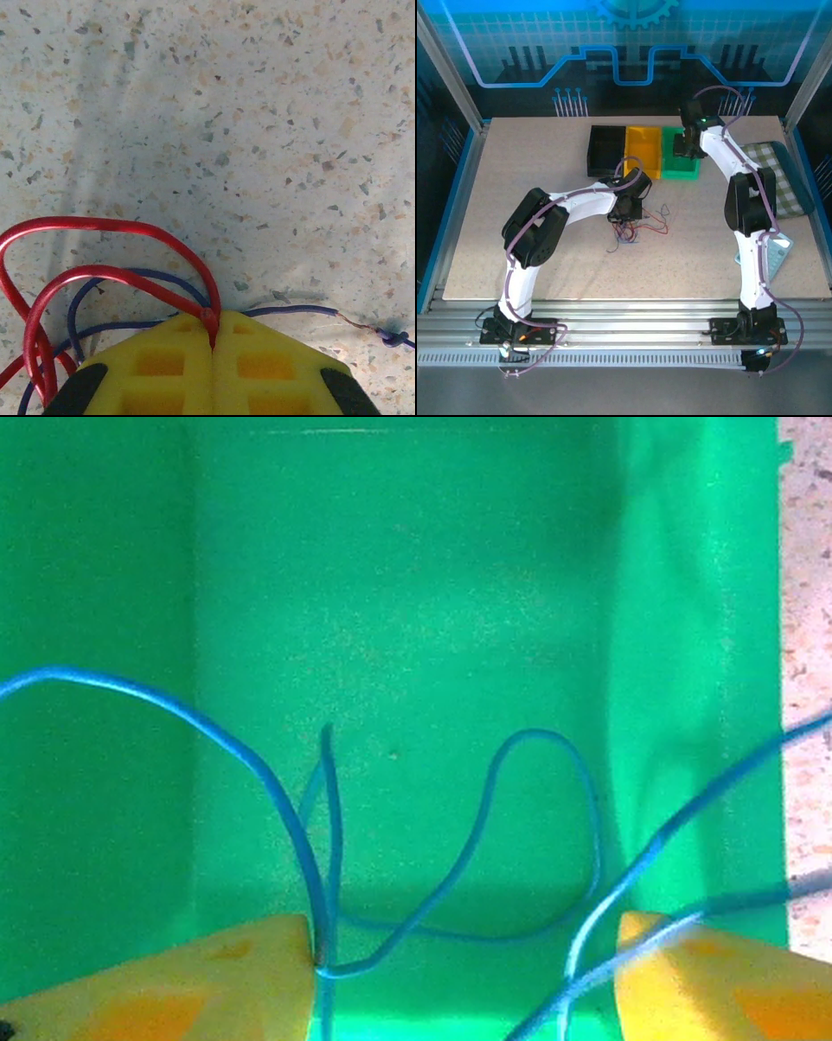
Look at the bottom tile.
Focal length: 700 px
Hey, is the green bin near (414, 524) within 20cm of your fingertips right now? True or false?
True.

